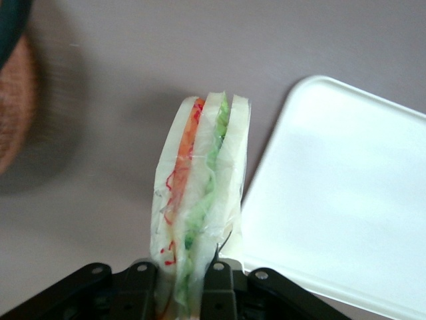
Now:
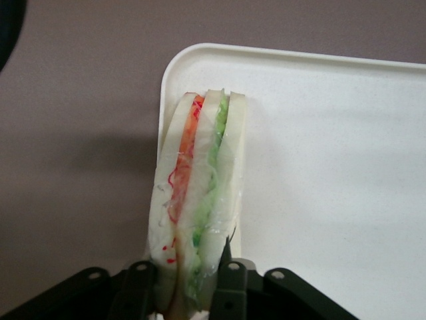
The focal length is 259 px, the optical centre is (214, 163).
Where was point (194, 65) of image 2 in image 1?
[313, 87]
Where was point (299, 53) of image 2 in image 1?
[385, 98]
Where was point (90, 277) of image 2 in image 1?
on the gripper
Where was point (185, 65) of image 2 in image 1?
[308, 85]
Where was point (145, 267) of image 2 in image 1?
on the gripper
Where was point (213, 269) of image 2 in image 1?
moved
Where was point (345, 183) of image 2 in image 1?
[380, 188]
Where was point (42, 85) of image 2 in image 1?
[207, 71]
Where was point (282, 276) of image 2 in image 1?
on the gripper
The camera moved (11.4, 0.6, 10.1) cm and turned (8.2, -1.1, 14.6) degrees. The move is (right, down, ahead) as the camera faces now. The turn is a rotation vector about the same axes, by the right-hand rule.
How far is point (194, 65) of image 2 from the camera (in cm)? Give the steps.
Match in image 1: (313, 87)
Lens distortion: small
Without the rotation = (313, 87) rotated by (-8.2, 1.1, -14.6) degrees = (298, 103)
Parallax in x = 298 - 194 = 104 px
Pixels from centre = 298 - 214 = 84 px
Depth = (focal length * move right - pixels from centre * move ahead) / parallax = (259 * 11.4 - 84 * 10.1) / 104 = (2952.6 - 848.4) / 104 = 2104.2 / 104 = 20.2 cm
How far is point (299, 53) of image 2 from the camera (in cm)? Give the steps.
Match in image 1: (385, 98)
Lens distortion: small
Without the rotation = (385, 98) rotated by (-8.2, 1.1, -14.6) degrees = (369, 95)
Parallax in x = 369 - 299 = 70 px
Pixels from centre = 369 - 214 = 155 px
Depth = (focal length * move right - pixels from centre * move ahead) / parallax = (259 * 11.4 - 155 * 10.1) / 70 = (2952.6 - 1565.5) / 70 = 1387.1 / 70 = 19.8 cm
